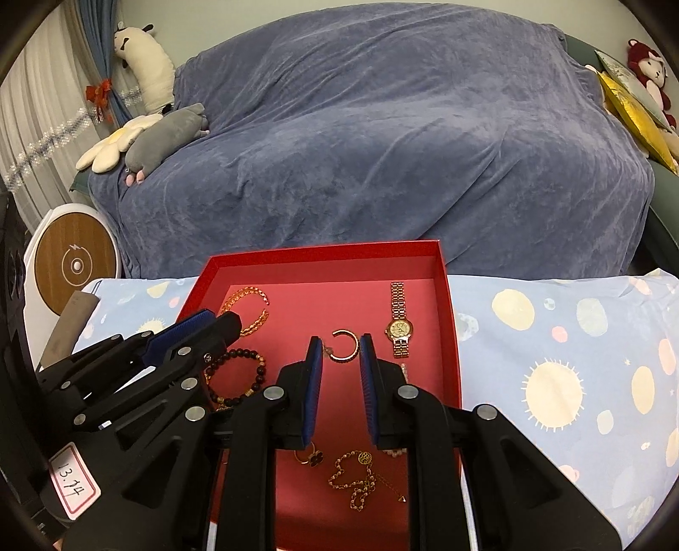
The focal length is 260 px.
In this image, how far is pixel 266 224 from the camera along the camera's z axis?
725 millimetres

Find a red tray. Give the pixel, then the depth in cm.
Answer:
(327,254), 24.4 cm

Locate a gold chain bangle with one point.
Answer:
(251, 310)

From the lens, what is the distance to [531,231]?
1.795 ft

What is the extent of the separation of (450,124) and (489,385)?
0.616 m

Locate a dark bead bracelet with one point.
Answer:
(238,375)

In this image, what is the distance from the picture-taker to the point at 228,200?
2.303 ft

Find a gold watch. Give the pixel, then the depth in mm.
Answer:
(399,329), 212 mm

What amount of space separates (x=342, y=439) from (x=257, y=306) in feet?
0.532

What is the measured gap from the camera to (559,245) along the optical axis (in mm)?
534

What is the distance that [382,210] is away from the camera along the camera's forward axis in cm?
62.9

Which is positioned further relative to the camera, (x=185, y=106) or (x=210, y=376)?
(x=185, y=106)

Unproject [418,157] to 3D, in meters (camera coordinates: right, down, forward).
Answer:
(0.183, -0.273, 0.545)

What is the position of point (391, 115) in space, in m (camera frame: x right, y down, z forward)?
(0.140, -0.438, 0.610)

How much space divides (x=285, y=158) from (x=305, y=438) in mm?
662

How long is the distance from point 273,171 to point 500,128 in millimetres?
619

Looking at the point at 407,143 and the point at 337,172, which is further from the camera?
the point at 337,172

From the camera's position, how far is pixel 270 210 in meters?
0.696

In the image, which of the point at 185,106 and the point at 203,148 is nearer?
the point at 203,148

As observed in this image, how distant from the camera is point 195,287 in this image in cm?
24.0

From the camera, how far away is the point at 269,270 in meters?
0.269

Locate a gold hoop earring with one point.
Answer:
[345,346]
